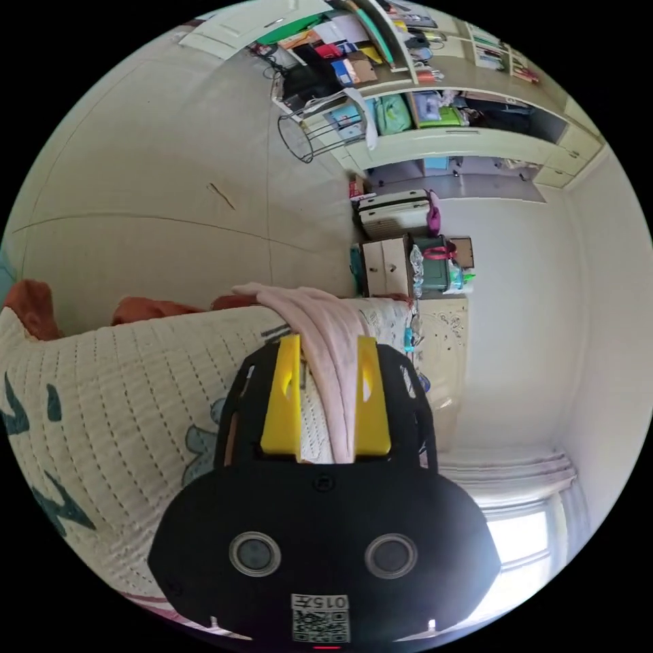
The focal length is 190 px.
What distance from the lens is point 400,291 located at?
1537mm

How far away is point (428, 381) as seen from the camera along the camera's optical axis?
202.9cm

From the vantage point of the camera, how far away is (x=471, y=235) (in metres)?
1.596

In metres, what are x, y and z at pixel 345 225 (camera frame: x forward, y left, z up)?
(1.573, -0.147, 0.975)

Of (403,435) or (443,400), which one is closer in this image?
(403,435)

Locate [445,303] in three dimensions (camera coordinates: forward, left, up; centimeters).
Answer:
(185.2, -126.9, 33.0)

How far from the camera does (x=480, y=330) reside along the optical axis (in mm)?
1789

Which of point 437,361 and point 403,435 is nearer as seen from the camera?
point 403,435

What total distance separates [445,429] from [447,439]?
200 millimetres

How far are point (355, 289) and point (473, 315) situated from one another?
140.1 cm

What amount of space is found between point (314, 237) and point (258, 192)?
0.480 meters

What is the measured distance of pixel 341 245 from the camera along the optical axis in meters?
1.480

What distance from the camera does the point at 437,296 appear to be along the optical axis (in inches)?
74.43

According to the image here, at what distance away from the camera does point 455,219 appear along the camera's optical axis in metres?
1.610

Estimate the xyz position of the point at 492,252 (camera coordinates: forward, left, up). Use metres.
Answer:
(1.554, -1.812, 0.905)

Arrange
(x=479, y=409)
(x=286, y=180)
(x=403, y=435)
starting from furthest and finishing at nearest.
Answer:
(x=479, y=409)
(x=286, y=180)
(x=403, y=435)

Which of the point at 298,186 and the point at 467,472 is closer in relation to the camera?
the point at 298,186

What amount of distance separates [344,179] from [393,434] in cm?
226.5

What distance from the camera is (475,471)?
149.6cm

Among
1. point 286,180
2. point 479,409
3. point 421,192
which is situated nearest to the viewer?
point 286,180

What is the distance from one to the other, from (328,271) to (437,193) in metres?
1.717

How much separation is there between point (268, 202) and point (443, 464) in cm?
304.8

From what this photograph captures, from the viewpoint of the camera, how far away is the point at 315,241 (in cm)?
115.4
